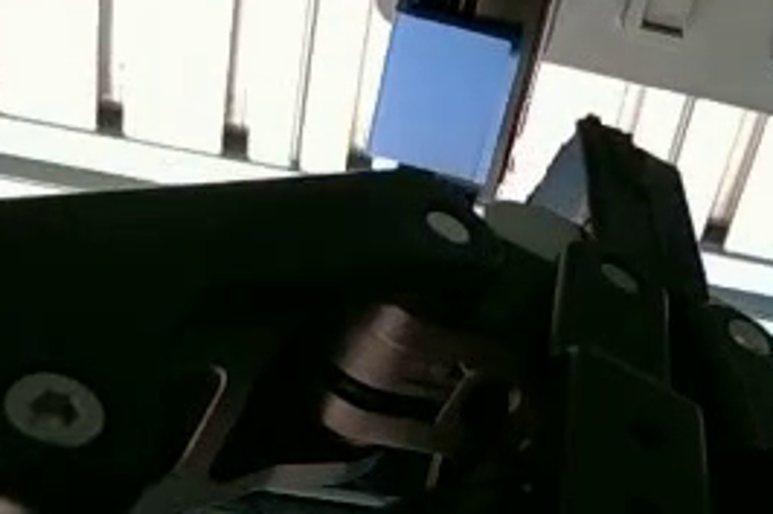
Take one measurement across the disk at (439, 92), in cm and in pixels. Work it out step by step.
Real size ≈ 2.1 cm
Edge pixels: (381, 80), (508, 108)
Apparent size = √((508 − 381)² + (108 − 80)²) = 130 px
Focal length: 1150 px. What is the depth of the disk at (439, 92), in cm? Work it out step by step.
Distance = focal length × real size ÷ apparent size = 1150 × 2.1 ÷ 130 = 18.6 cm
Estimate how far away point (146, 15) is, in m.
0.345
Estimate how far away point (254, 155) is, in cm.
36.9
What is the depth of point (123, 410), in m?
0.077
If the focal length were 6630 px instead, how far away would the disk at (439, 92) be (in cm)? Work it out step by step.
Distance = focal length × real size ÷ apparent size = 6630 × 2.1 ÷ 130 = 107.1 cm
